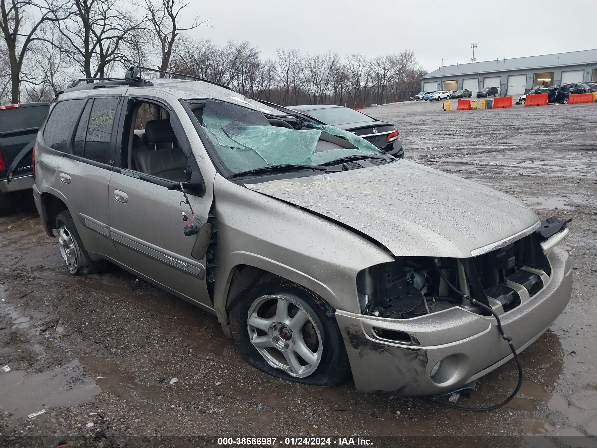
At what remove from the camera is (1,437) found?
8.35ft

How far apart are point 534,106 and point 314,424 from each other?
36.9 metres

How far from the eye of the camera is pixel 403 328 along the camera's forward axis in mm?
2297

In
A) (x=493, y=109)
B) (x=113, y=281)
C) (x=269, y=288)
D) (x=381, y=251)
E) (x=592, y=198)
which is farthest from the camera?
(x=493, y=109)

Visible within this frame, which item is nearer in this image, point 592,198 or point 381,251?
point 381,251

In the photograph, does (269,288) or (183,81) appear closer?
(269,288)

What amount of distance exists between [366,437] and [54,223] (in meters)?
4.04

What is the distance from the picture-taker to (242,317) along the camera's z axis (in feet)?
9.85

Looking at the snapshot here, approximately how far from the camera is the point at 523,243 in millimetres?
3062

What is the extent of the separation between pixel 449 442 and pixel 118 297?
3194mm

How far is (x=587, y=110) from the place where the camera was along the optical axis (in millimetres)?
25828

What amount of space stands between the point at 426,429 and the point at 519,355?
3.21ft

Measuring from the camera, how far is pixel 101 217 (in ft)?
12.9

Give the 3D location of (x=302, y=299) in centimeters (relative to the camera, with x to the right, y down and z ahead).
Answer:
(2, 43, 264)

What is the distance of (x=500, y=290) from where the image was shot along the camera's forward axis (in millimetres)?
2693

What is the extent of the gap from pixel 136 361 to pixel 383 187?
2095 millimetres

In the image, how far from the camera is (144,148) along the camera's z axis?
4020 millimetres

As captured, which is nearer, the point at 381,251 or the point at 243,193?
the point at 381,251

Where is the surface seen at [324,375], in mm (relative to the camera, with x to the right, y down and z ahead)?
(152, 883, 2727)

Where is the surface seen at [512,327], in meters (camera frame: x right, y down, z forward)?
(1.16, 0.56, 2.52)

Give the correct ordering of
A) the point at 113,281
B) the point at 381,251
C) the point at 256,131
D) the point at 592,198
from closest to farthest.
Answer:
the point at 381,251
the point at 256,131
the point at 113,281
the point at 592,198

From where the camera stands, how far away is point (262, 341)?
296 centimetres

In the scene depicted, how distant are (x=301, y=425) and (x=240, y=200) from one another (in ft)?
4.38
